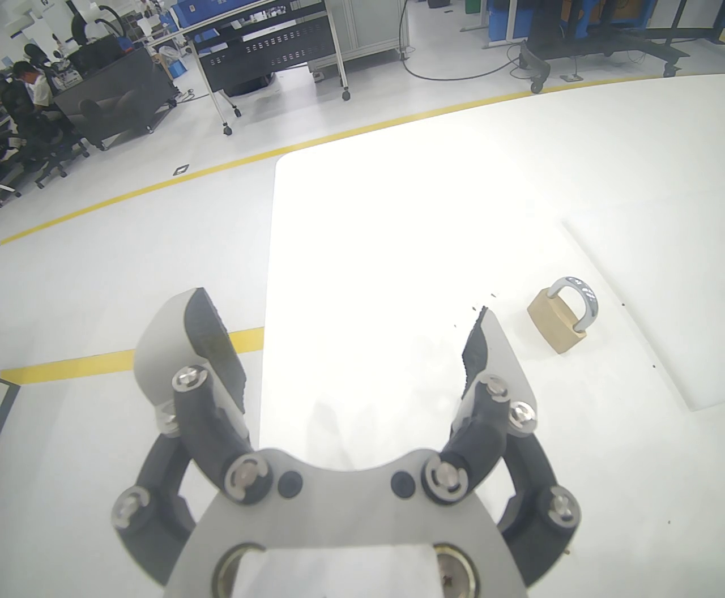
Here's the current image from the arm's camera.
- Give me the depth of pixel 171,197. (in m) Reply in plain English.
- Its depth is about 1.97 m.
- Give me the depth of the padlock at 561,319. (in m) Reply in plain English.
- Its depth is about 0.21 m.
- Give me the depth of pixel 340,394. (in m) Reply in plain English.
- Its depth is about 0.22 m.
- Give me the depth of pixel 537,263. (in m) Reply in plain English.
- Its depth is about 0.26 m.
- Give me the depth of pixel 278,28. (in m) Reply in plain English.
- Its depth is about 2.02 m.
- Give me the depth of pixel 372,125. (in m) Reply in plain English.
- Its depth is about 1.93 m.
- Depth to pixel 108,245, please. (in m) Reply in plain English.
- Looks like 1.81 m.
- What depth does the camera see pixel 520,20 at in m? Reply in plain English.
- The depth is 2.13 m.
